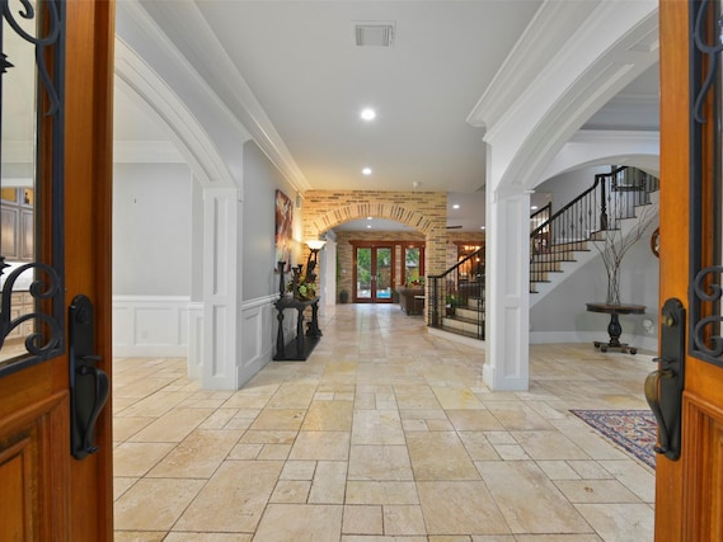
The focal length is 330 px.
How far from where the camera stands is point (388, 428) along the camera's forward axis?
2.52 meters

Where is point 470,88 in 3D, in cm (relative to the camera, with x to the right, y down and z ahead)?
(99, -165, 291)

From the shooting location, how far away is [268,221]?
14.7 ft

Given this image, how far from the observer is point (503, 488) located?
1814 mm

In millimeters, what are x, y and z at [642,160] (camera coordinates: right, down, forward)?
(3470, -1365, 3912)

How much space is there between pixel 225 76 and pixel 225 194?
1.08m

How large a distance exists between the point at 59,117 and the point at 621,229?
21.2 feet

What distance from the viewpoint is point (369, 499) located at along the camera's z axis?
1746 mm

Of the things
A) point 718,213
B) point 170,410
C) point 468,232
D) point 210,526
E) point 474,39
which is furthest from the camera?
point 468,232

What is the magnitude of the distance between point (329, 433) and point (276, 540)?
96 centimetres

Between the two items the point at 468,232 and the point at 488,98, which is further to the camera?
the point at 468,232

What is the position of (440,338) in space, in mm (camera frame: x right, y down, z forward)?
(1474, 1248, 6008)

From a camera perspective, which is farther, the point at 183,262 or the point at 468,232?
the point at 468,232

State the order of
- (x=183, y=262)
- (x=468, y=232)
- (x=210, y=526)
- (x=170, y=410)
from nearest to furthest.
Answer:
1. (x=210, y=526)
2. (x=170, y=410)
3. (x=183, y=262)
4. (x=468, y=232)

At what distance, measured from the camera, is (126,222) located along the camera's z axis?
4535 millimetres

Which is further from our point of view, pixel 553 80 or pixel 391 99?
pixel 391 99

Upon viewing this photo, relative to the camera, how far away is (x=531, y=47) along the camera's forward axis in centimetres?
227

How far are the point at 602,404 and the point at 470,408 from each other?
1.26m

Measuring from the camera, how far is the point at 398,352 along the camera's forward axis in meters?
4.97

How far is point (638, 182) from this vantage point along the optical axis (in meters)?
5.64

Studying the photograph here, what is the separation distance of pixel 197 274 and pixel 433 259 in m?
4.69

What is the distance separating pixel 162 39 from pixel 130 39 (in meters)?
0.24

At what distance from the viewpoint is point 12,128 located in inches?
26.5
